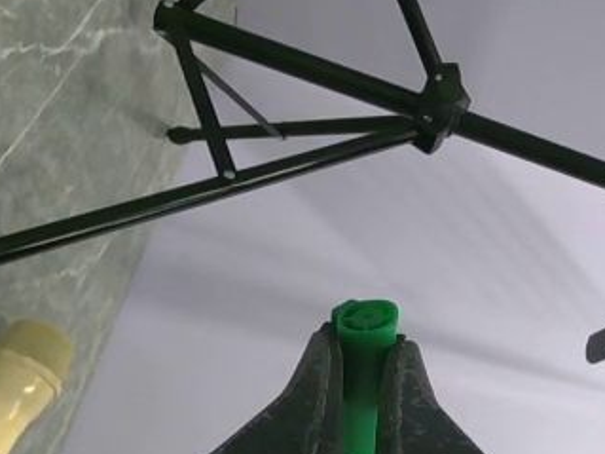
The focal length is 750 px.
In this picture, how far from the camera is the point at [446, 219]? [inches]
36.3 inches.
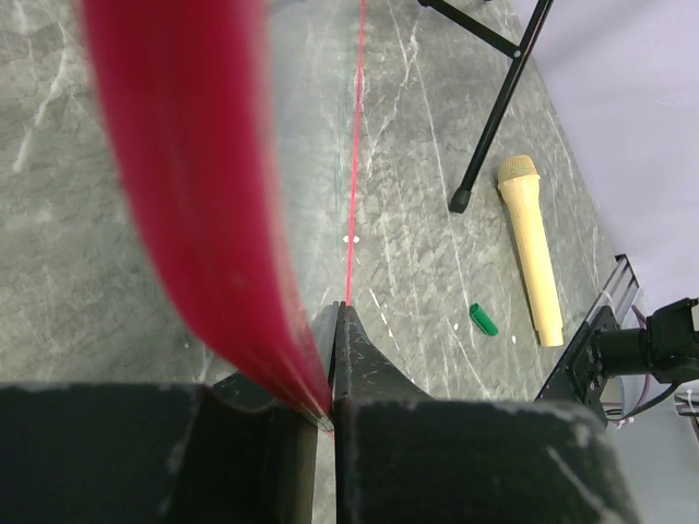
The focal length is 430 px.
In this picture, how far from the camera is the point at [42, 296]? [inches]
8.3 inches.
